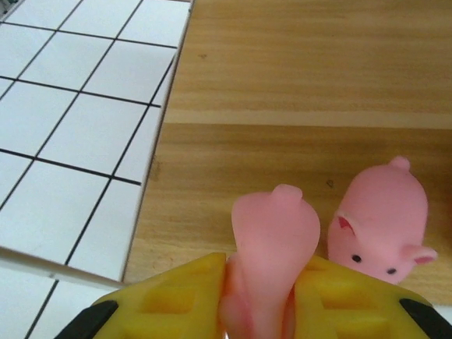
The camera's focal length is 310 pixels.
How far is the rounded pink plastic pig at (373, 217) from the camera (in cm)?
10.6
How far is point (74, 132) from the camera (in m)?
0.362
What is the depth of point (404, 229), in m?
0.102
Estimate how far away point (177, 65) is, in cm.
18.3
